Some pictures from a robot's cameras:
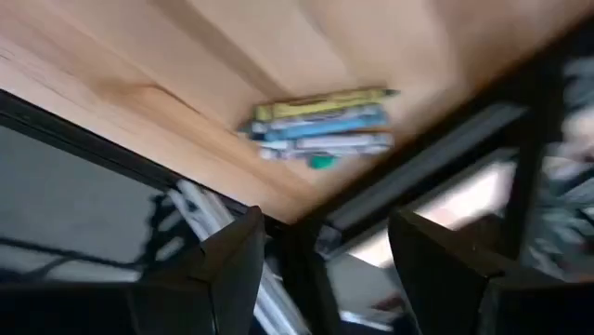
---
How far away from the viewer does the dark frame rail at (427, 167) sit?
Looking through the camera, the dark frame rail at (427, 167) is about 244 mm away.

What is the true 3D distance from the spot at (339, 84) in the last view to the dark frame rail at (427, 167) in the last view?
Taking depth into account, the spot at (339, 84) in the last view and the dark frame rail at (427, 167) in the last view are 108 mm apart.

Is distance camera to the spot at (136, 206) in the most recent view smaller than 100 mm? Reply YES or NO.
NO.

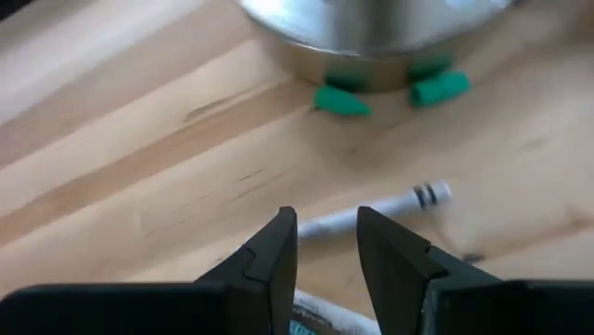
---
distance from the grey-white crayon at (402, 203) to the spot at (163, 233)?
The estimated distance from the spot at (163, 233) to the grey-white crayon at (402, 203) is 117 mm.

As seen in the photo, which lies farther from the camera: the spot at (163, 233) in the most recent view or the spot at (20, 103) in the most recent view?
Of the spot at (163, 233) in the most recent view and the spot at (20, 103) in the most recent view, the more distant from the viewpoint is the spot at (20, 103) in the most recent view.

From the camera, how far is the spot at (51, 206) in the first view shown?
The distance between the lens and the spot at (51, 206) in the first view shown is 208 mm.

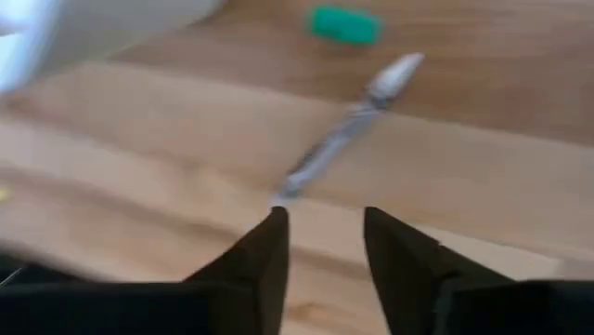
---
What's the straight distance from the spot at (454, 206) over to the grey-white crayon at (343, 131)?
The distance separating the spot at (454, 206) and the grey-white crayon at (343, 131) is roughly 62 mm.

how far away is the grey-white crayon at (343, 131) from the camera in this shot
The camera sees the grey-white crayon at (343, 131) at a depth of 135 mm.

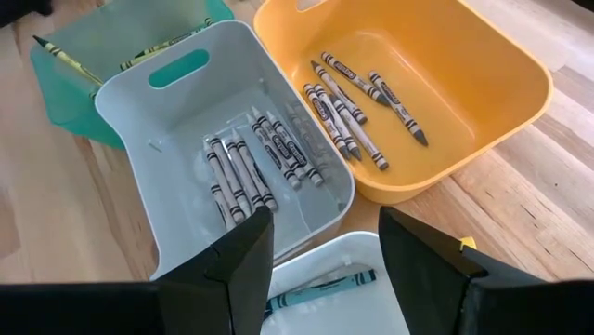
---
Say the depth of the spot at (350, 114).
Seen from the camera, the spot at (350, 114) lies at a depth of 282 mm.

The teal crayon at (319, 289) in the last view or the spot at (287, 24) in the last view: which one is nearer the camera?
The teal crayon at (319, 289) in the last view and the spot at (287, 24) in the last view differ in depth, and the closer of them is the teal crayon at (319, 289) in the last view.

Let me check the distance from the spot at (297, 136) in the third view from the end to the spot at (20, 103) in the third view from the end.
The spot at (297, 136) in the third view from the end and the spot at (20, 103) in the third view from the end sit about 179 mm from each other.

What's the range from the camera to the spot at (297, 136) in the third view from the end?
Measured from the camera, the spot at (297, 136) in the third view from the end is 142 mm away.

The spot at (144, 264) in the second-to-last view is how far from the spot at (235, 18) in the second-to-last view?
The spot at (235, 18) in the second-to-last view and the spot at (144, 264) in the second-to-last view are 204 mm apart.

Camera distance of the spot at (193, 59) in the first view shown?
The spot at (193, 59) in the first view shown lies at roughly 160 mm from the camera.

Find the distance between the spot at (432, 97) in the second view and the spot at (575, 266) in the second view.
The direct distance between the spot at (432, 97) in the second view and the spot at (575, 266) in the second view works out to 82 mm.

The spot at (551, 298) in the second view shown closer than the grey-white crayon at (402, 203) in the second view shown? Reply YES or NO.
YES.

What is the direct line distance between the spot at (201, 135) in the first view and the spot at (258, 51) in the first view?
The spot at (201, 135) in the first view and the spot at (258, 51) in the first view sit about 67 mm from each other.

